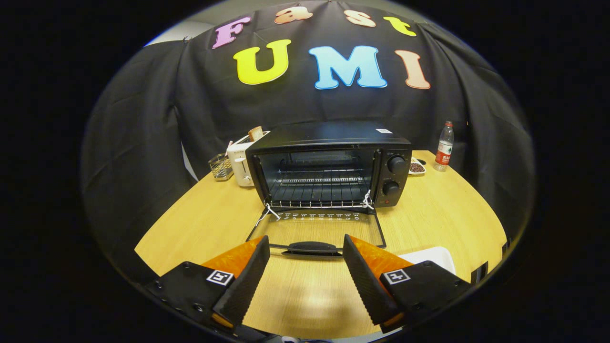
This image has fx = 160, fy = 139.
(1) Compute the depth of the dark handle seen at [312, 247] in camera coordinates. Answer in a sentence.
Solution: It's about 0.232m away.
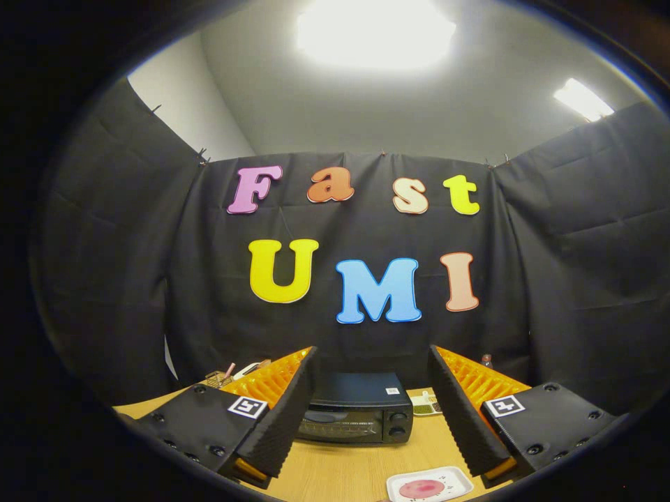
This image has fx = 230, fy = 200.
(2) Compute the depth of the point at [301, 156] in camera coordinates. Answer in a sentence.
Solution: It's about 1.236m away.
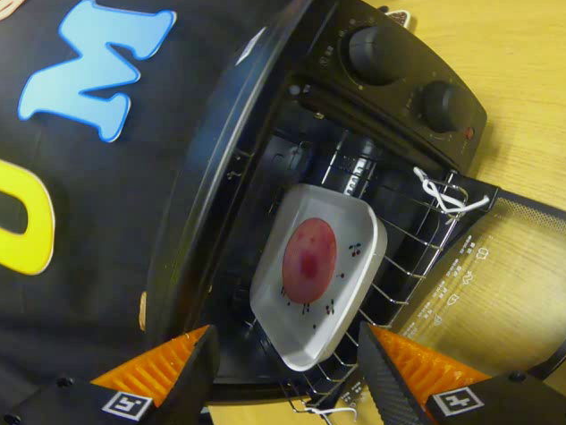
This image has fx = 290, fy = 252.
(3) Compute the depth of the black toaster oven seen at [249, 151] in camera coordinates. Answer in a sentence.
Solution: It's about 0.130m away.
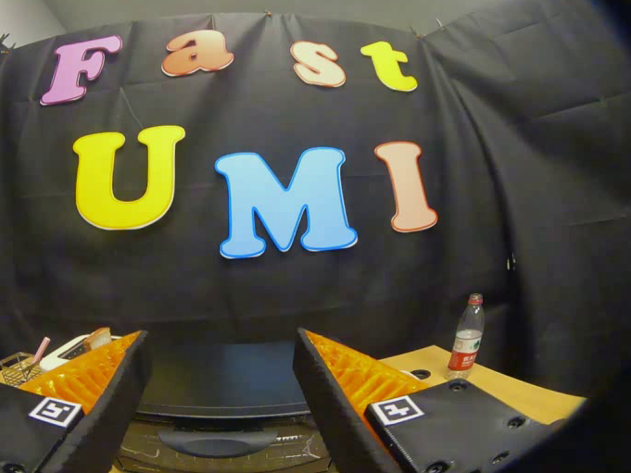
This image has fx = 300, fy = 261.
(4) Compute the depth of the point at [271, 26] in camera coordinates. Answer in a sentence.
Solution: It's about 0.866m away.
